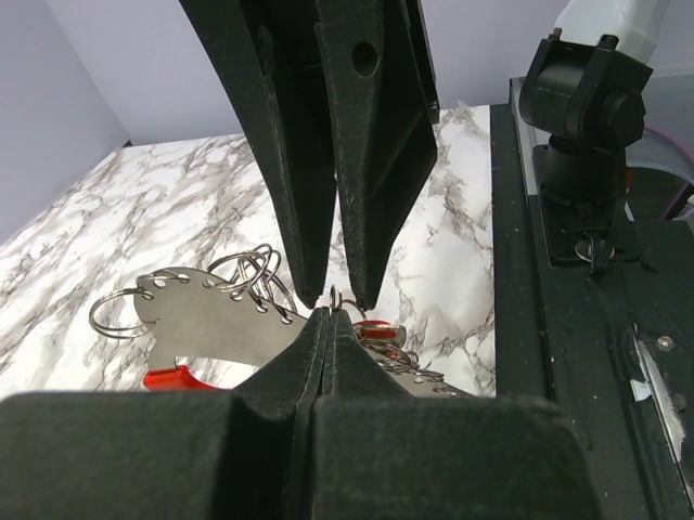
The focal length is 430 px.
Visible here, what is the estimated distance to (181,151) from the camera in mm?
751

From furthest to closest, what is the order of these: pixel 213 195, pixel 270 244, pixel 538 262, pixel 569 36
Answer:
pixel 213 195 > pixel 270 244 > pixel 538 262 > pixel 569 36

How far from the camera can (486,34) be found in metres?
0.61

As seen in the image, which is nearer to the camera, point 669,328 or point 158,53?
point 669,328

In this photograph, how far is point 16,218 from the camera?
2.188 ft

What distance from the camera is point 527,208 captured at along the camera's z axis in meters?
0.44

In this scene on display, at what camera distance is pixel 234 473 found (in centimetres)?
3.9

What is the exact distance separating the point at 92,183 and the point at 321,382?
80.8cm

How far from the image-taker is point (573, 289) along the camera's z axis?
35.0 cm

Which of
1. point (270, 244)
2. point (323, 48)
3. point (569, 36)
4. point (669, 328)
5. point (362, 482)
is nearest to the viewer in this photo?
point (362, 482)

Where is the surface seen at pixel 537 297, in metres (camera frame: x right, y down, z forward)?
(0.159, 0.027, 0.359)

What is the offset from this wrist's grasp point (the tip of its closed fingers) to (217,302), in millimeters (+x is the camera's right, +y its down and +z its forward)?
(-50, -3, 32)

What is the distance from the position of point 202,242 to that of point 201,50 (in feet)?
1.27

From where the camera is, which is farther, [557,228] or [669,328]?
[557,228]

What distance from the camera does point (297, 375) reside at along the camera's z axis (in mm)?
88

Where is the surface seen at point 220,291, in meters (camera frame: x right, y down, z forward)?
(-0.055, 0.011, 0.179)

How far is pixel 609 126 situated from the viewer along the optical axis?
1.065 feet

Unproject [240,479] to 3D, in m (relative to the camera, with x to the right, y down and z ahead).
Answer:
(-0.011, 0.021, 0.041)

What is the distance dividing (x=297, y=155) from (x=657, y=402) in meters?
0.28

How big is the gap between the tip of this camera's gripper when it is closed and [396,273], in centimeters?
26.5

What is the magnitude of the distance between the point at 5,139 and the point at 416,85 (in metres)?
0.76

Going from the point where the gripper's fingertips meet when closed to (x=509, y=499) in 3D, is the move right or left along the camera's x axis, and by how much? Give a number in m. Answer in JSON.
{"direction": "right", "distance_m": 0.017}

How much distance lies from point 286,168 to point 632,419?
0.883ft

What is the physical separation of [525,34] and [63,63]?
0.77 meters

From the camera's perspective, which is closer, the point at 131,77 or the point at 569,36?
the point at 569,36

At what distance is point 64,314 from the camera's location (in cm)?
47.7

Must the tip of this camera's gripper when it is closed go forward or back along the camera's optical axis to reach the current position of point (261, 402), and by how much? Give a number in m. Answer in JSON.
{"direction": "back", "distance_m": 0.078}
